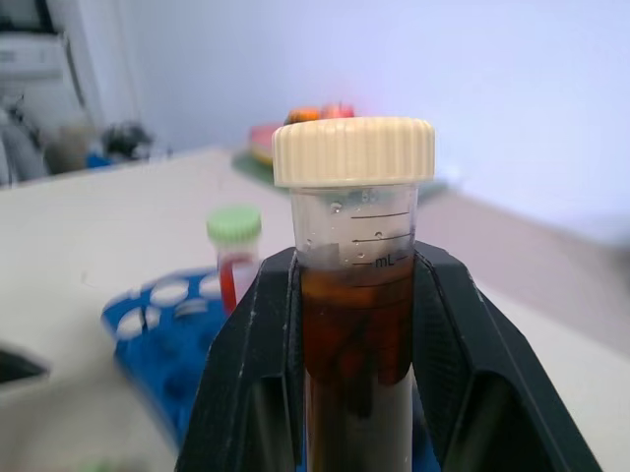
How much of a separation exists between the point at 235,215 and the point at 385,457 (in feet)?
0.60

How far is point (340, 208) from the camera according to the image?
7.5 cm

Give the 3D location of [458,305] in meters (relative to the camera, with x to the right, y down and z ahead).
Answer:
(0.025, 0.012, 0.066)

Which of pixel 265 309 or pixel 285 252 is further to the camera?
pixel 285 252

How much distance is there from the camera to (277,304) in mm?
68

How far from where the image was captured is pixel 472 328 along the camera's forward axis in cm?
6.2

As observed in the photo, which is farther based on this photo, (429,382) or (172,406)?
(172,406)

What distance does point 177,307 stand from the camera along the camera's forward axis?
0.931 ft

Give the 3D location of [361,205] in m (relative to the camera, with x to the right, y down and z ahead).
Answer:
(0.010, -0.006, 0.074)

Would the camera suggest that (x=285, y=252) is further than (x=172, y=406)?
No

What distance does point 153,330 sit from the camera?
266 mm

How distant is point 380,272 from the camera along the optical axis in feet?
0.25

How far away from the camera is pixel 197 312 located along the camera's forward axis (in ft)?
0.92

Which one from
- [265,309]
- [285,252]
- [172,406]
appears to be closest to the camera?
[265,309]

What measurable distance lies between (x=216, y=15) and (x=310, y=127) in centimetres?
94.3

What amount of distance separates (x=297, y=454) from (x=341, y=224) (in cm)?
4.2

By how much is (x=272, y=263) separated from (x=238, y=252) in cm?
17.7

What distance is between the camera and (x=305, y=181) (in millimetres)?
75

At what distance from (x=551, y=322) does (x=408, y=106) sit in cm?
38.4

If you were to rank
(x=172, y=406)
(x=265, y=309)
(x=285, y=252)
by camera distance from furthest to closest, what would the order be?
(x=172, y=406) → (x=285, y=252) → (x=265, y=309)

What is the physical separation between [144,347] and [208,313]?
1.86 inches

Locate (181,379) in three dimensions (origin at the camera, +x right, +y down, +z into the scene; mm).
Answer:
(-77, 85, 231)

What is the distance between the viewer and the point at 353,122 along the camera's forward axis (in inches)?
2.79
